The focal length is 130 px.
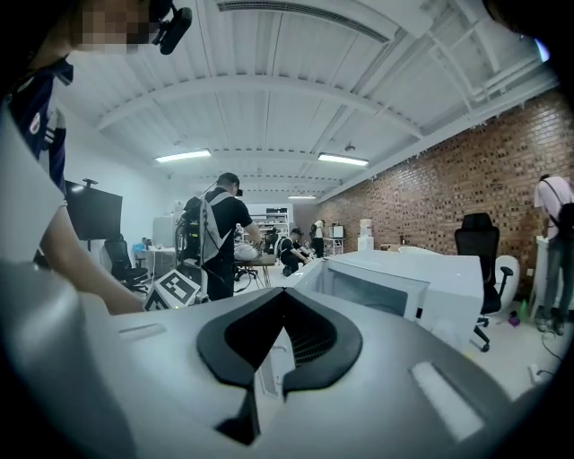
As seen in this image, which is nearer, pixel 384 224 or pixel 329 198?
pixel 384 224

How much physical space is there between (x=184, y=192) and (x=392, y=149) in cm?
622.4

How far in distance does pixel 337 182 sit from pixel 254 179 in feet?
9.521

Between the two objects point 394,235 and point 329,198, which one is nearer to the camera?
point 394,235

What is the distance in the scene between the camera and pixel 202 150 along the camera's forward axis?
6.554 ft

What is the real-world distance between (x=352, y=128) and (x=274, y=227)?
3.606 m

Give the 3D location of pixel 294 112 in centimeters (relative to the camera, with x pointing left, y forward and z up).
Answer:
(-11.6, 179.1, 179.4)

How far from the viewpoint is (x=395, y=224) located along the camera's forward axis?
8.446 ft

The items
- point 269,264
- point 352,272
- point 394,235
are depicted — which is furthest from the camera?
point 394,235

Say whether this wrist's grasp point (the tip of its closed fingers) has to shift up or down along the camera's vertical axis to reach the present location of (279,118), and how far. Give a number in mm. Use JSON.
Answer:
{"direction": "up", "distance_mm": 1834}

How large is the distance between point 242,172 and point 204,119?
221.8cm

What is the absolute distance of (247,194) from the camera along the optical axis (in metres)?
4.623

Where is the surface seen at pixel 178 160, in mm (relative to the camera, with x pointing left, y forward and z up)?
(2799, 2724, 1647)

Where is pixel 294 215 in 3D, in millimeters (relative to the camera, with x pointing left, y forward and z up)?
(-259, 4795, 340)

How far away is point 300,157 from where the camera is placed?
3.022 m

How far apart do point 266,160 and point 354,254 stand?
121.01 inches

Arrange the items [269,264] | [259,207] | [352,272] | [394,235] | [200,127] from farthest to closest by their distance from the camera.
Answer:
[259,207]
[394,235]
[200,127]
[269,264]
[352,272]

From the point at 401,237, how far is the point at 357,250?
1609 mm

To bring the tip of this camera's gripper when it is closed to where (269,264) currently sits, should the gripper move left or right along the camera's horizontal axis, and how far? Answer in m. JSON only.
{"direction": "left", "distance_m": 0.190}

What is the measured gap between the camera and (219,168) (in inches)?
139.07

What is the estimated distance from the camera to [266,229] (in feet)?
15.358

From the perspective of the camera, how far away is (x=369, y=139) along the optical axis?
2.325 m

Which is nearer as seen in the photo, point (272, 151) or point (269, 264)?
point (269, 264)

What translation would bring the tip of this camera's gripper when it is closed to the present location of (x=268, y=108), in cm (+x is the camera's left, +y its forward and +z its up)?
(28.1, 159.4, 184.4)

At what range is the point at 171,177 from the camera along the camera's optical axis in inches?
131.23

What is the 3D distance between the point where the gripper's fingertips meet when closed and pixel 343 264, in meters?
0.340

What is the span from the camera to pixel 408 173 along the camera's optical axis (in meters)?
2.152
